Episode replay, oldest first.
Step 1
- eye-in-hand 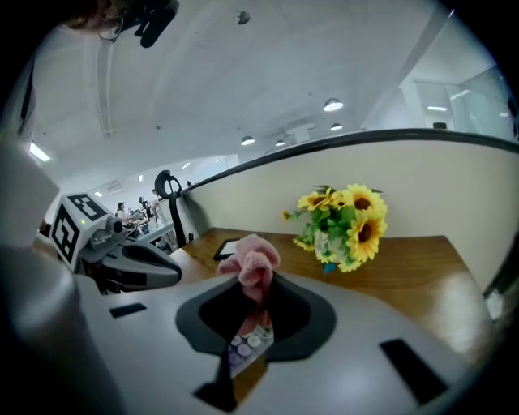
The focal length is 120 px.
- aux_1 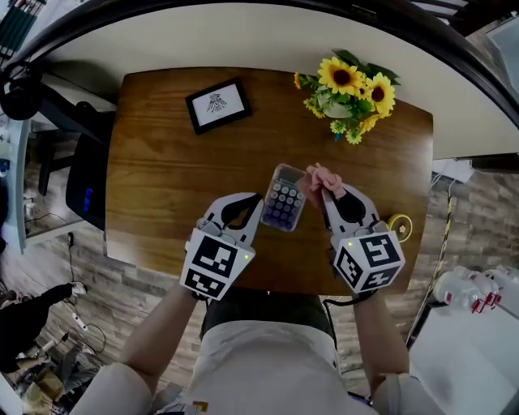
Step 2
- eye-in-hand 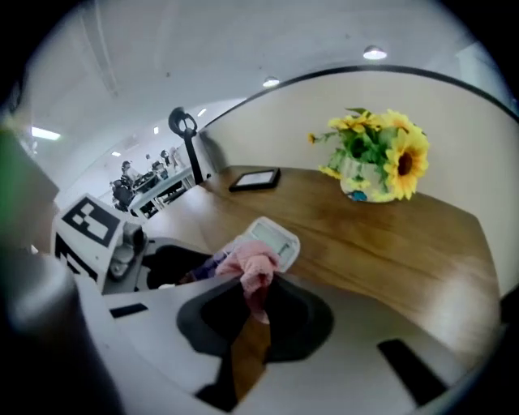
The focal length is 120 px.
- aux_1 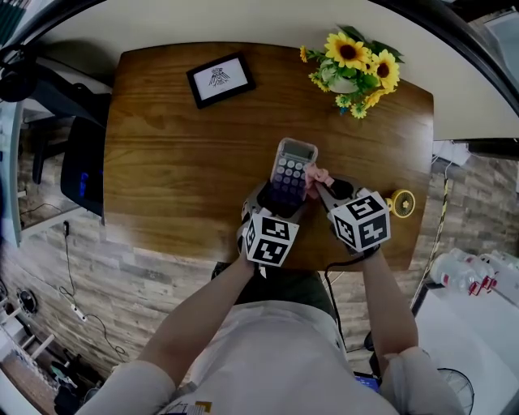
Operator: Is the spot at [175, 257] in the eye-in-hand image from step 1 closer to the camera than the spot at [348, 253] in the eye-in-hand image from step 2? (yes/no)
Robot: no
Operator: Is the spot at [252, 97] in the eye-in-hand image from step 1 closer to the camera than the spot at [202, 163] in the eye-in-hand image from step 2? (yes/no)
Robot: no
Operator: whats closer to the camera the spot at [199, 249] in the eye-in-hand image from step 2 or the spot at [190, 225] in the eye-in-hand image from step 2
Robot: spot at [199, 249] in the eye-in-hand image from step 2
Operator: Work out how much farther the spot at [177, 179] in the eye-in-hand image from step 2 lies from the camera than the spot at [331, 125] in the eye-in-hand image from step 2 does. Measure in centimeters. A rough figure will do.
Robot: 93
